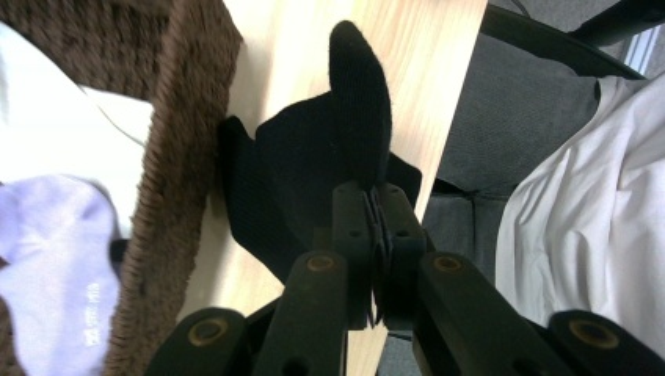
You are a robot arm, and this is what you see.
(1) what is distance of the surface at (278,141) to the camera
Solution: 24.6 cm.
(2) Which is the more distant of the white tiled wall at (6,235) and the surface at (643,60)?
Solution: Not in view.
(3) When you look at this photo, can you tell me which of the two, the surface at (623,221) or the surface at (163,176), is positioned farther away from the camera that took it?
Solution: The surface at (623,221).
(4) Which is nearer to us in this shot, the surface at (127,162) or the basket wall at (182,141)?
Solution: The basket wall at (182,141).
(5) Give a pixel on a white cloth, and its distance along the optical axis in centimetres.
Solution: (54,118), 22.9 cm
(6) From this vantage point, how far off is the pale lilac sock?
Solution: 23.7 cm.
